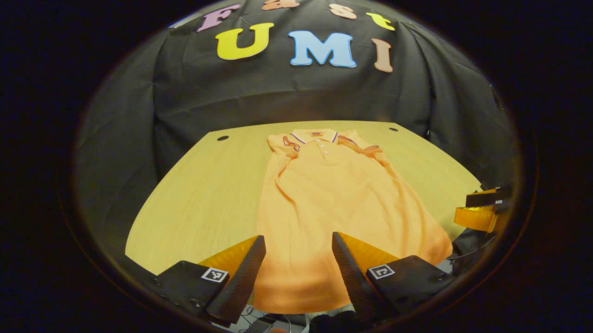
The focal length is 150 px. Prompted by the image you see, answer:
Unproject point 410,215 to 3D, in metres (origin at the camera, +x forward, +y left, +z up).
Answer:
(0.199, -0.206, -0.092)

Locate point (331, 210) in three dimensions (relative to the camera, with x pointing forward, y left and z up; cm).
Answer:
(24.9, -6.1, -7.9)

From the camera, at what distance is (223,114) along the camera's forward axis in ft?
2.375

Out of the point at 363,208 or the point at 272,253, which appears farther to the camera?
the point at 363,208

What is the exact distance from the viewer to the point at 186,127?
2.359 ft

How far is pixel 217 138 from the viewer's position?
62.7cm

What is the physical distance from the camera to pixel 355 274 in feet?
0.228

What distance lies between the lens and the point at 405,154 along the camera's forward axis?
0.427 metres

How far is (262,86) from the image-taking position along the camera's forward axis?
2.164 feet

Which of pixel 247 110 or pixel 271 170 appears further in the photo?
pixel 247 110

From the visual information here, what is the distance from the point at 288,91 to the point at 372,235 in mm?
799

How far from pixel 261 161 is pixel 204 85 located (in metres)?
0.699

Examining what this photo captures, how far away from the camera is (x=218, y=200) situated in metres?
0.284

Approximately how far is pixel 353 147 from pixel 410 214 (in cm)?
30.3

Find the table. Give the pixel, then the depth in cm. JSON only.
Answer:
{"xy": [204, 185], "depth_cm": 32.8}

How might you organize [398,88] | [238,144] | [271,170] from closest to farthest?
1. [271,170]
2. [238,144]
3. [398,88]

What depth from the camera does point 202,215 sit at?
244 mm

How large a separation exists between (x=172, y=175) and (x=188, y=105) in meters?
0.597
